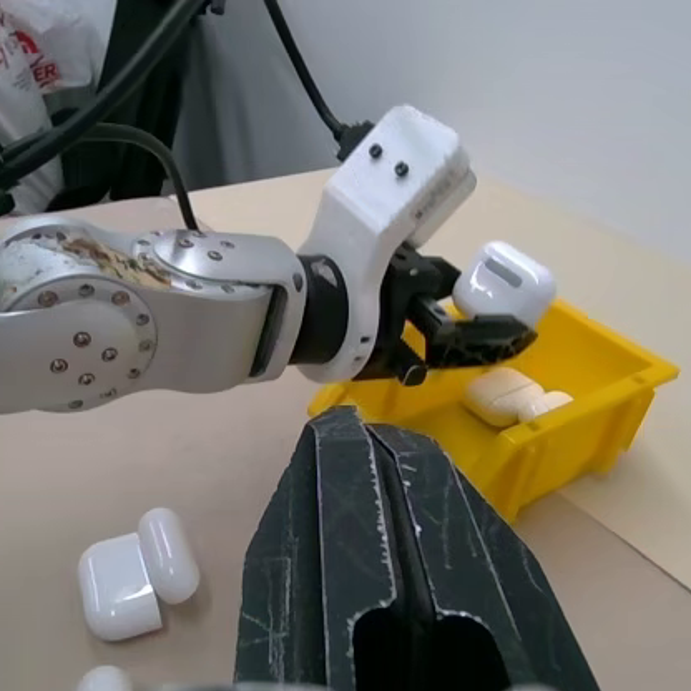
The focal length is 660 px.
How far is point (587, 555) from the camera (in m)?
0.345
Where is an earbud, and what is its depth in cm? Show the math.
Location: (128, 572)
Edges: (82, 596), (191, 556)
Span in the image = √((191 − 82)² + (596 − 556)²) = 116 px
Physical span ≈ 5.1 cm
Depth = focal length × physical span ÷ span in the image = 660 × 5.1 ÷ 116 = 29.0 cm
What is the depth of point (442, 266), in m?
0.317
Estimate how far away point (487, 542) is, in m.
0.067
